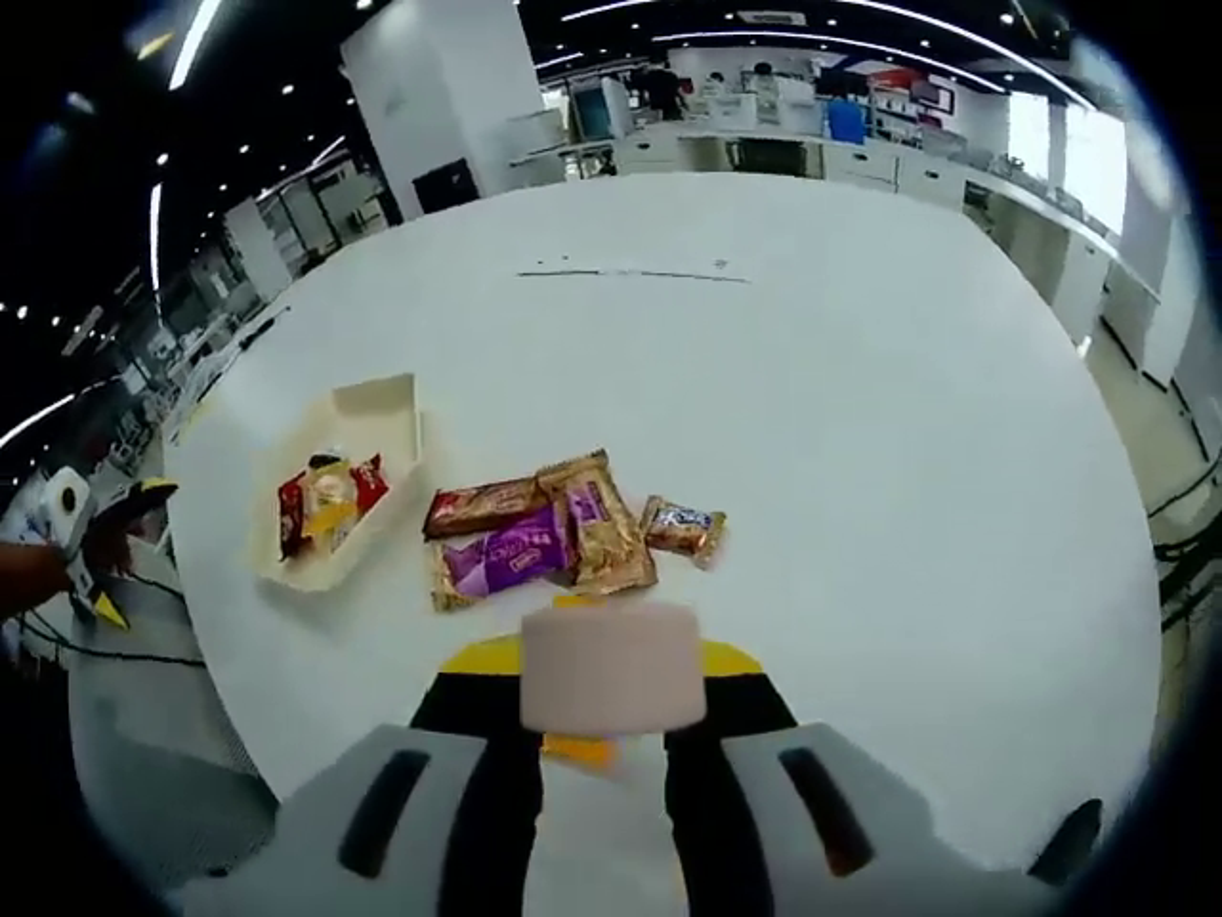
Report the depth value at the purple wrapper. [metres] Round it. The depth of the purple wrapper is 0.20m.
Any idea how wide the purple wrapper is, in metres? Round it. The true width of the purple wrapper is 0.03m.
